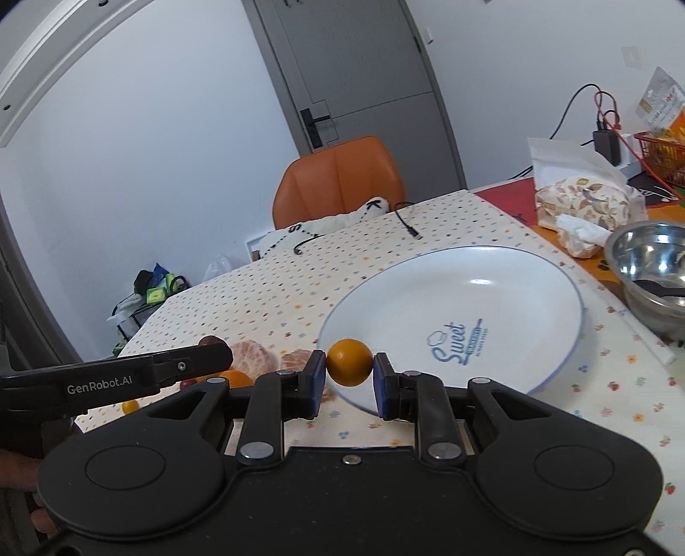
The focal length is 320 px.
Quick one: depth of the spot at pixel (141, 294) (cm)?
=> 180.7 cm
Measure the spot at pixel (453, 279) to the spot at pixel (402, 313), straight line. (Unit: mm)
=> 61 mm
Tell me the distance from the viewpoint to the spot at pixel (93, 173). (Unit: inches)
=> 61.5 in
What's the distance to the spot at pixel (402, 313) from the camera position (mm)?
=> 302 mm
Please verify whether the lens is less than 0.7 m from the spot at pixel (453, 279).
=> yes
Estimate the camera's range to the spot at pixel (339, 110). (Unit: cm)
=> 160.9 cm
